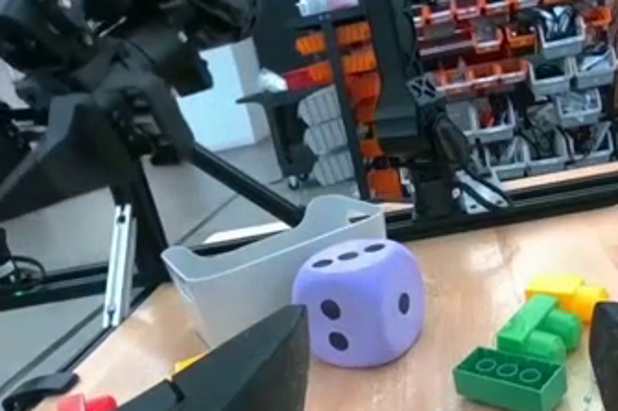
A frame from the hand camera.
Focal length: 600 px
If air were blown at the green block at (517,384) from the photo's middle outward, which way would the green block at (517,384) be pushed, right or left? right
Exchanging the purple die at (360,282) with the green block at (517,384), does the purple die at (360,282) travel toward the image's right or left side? right
